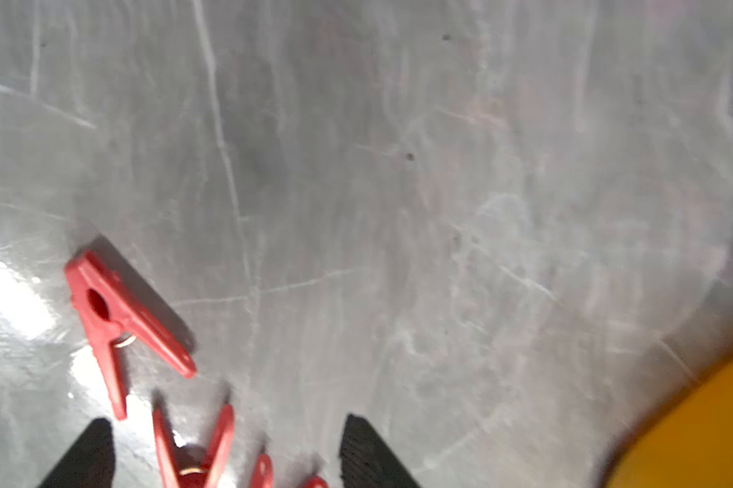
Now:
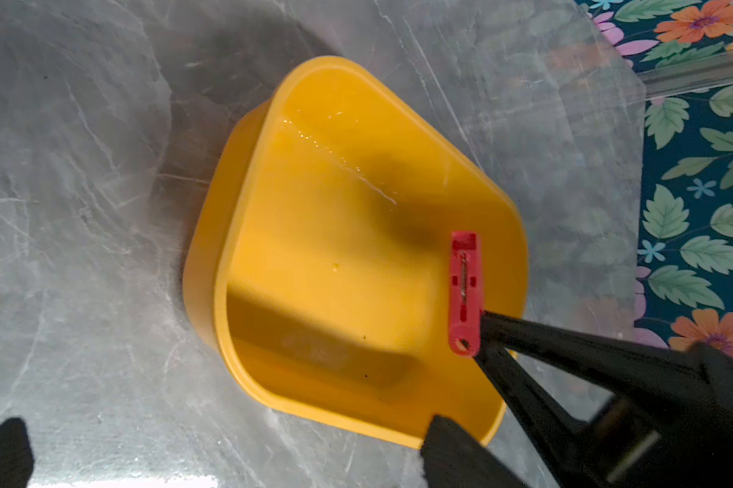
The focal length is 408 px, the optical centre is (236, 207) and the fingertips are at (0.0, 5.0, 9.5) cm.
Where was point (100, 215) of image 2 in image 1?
[594, 349]
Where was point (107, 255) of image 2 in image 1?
[574, 389]
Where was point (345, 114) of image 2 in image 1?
out of view
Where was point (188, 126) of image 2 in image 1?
[714, 311]
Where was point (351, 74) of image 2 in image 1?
out of view
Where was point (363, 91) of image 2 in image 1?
out of view
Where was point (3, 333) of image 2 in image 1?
[466, 402]
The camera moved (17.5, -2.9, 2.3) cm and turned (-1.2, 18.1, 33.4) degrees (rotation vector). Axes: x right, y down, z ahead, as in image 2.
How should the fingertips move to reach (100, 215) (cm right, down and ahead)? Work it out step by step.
Same point in image 1: (594, 349)
Lens distortion: small
Without the rotation = (594, 349) rotated by (1.2, -18.1, -33.4) degrees = (426, 168)
Disparity in x = 426 − 100 = 326 px
Pixels from centre = 426 − 236 = 190 px
Depth = (focal length × move right − pixels from centre × move ahead) / disparity = (408 × 17.5 − 190 × 2.3) / 326 = (7140 − 437) / 326 = 6703 / 326 = 20.6 cm
Right of the camera = (x − centre x) × depth / focal length = (100 − 236) × 20.6 / 408 = -6.9 cm
Down from the camera = (y − centre y) × depth / focal length = (215 − 207) × 20.6 / 408 = 0.4 cm
From the fingertips = (right, down, depth) − fingertips = (-6.9, 0.4, 20.6) − (0.0, 5.0, 9.5) = (-6.9, -4.6, 11.1) cm
Between the fingers? no
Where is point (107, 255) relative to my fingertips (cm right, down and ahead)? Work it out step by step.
Same point in image 1: (574, 389)
Lens distortion: small
Without the rotation = (574, 389) rotated by (1.2, -18.1, -33.4) degrees = (432, 204)
Disparity in x = 432 − 107 = 325 px
Pixels from centre = 432 − 236 = 196 px
Depth = (focal length × move right − pixels from centre × move ahead) / disparity = (408 × 17.5 − 196 × 2.3) / 325 = (7140 − 450.8) / 325 = 6689.2 / 325 = 20.6 cm
Right of the camera = (x − centre x) × depth / focal length = (107 − 236) × 20.6 / 408 = -6.5 cm
Down from the camera = (y − centre y) × depth / focal length = (255 − 207) × 20.6 / 408 = 2.4 cm
From the fingertips = (right, down, depth) − fingertips = (-6.5, 2.4, 20.6) − (0.0, 5.0, 9.5) = (-6.5, -2.6, 11.1) cm
Between the fingers? no
